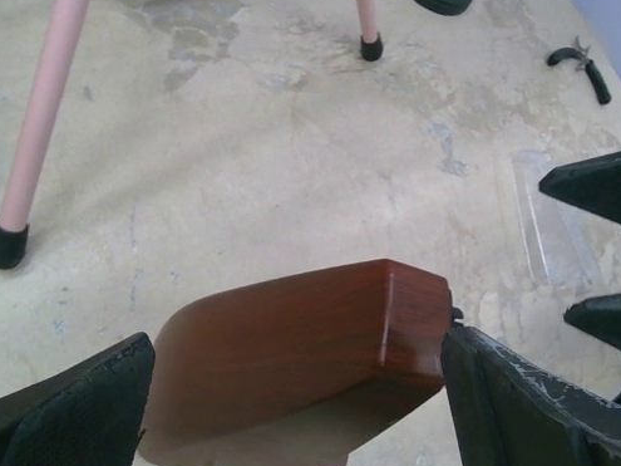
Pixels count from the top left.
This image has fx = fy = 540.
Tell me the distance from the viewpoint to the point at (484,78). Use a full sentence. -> Seen from the camera, the point at (484,78) lies at a depth of 21.8 in.
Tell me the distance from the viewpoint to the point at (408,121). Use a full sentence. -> Seen from the camera, the point at (408,121) lies at a depth of 19.0 in.
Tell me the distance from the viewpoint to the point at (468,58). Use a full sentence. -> Seen from the camera, the point at (468,58) lies at a depth of 21.8 in.
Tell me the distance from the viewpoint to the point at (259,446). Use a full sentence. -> Seen from the camera, the point at (259,446) lies at a depth of 9.1 in.
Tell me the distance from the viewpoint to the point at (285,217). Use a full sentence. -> Seen from the camera, the point at (285,217) lies at a depth of 15.4 in.
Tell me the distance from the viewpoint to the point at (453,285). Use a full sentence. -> Seen from the camera, the point at (453,285) lies at a depth of 17.0 in.
